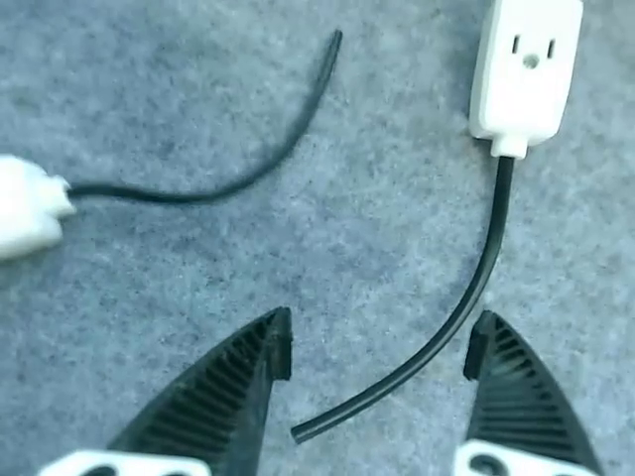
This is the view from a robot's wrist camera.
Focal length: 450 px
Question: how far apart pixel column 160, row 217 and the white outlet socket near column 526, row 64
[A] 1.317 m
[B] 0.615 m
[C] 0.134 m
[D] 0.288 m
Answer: C

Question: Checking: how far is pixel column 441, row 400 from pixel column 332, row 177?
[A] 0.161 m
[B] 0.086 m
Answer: B

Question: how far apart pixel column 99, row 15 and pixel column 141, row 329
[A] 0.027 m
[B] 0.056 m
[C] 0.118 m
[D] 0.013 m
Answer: C

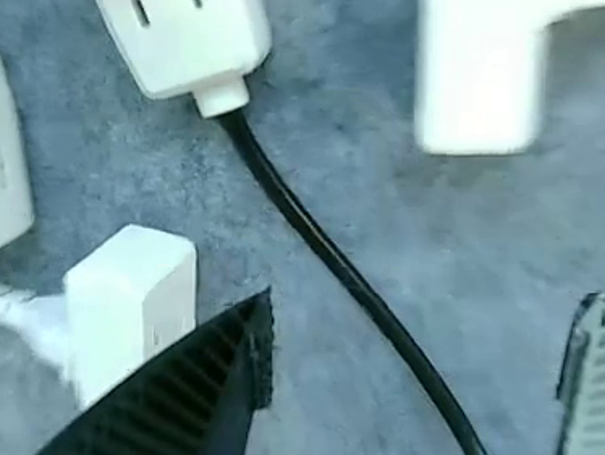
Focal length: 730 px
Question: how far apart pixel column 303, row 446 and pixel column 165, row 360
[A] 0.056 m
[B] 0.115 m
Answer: B

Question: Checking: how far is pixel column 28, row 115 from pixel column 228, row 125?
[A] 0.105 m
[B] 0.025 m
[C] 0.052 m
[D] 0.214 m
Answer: C

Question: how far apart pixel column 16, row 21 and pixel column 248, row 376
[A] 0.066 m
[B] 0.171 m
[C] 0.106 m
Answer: C

